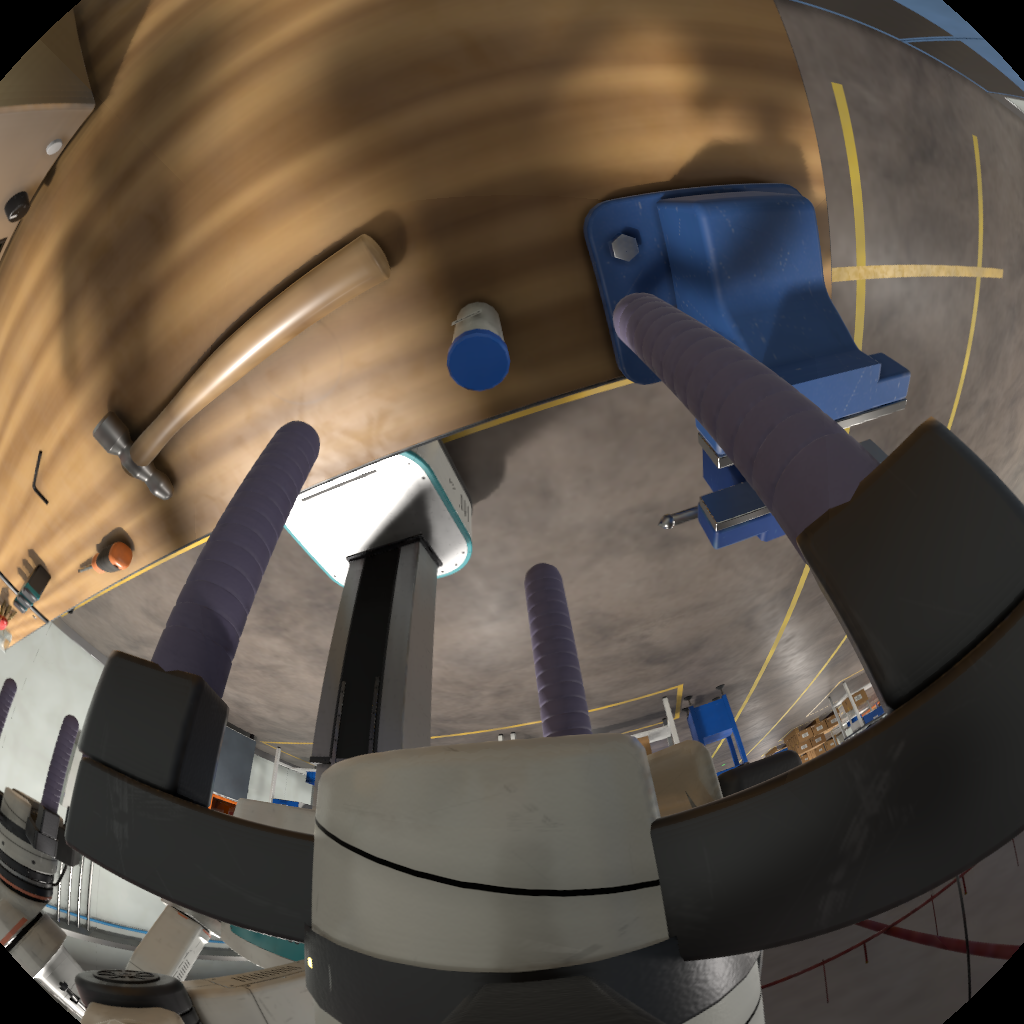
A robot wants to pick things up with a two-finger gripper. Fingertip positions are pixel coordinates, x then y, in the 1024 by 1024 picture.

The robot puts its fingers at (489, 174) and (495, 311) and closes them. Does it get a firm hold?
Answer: No

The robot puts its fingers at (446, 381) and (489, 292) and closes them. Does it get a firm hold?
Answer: Yes

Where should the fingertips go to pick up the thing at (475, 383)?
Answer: [[429, 344], [523, 343]]

